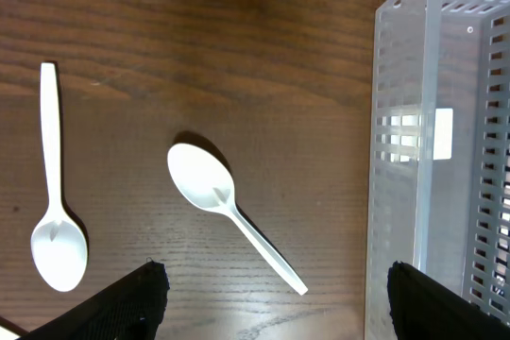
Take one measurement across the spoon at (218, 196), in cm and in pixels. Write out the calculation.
Physical size ≈ 15.1 cm
Opposite edges: (170, 148), (296, 273)
Size in the image = √((296 − 170)² + (273 − 148)²) = 177 px
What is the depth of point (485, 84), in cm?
27.1
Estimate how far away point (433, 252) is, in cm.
29.3
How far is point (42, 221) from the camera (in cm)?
22.8
